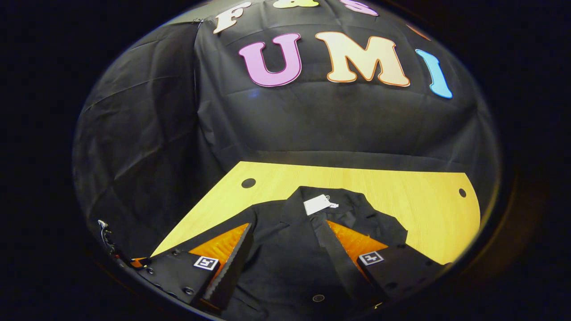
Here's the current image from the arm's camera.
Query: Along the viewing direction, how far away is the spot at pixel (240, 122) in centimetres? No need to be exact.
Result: 71
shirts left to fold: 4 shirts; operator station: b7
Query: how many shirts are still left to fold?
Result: there are 4 shirts left to fold.
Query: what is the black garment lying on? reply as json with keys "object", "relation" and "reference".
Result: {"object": "black garment", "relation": "on", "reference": "table"}
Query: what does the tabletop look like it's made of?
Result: light wood or wood-look laminate
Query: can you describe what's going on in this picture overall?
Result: a wide, round fisheye view looks past two gripper fingers with orange parts toward a dark piece of clothing lying on a light yellowish tabletop. behind it hangs a black cloth backdrop with big colorful letters on it, including a row reading "umi".
